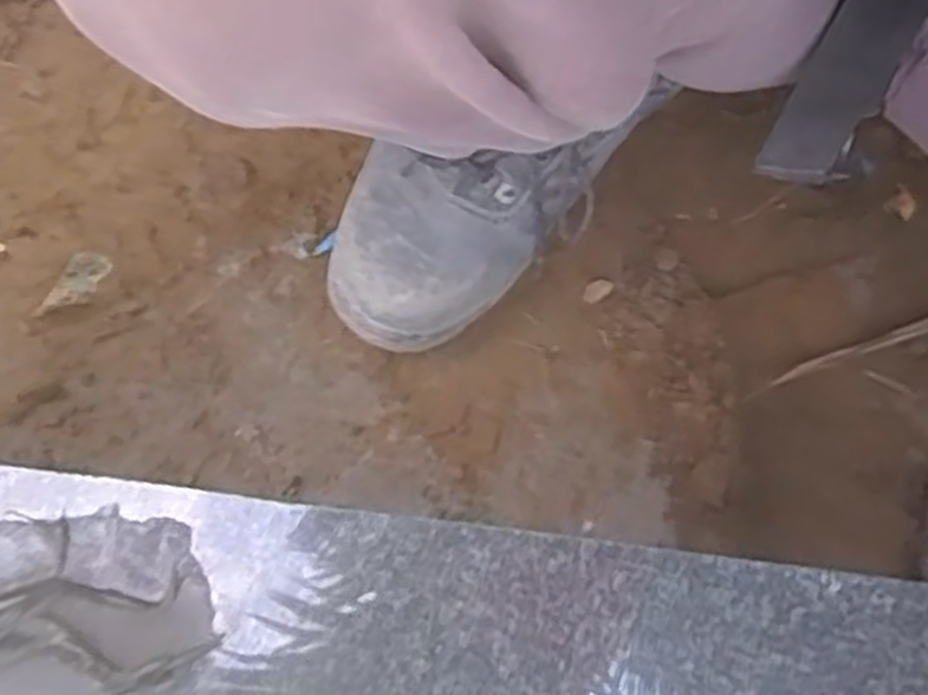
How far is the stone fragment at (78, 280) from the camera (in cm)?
54.9
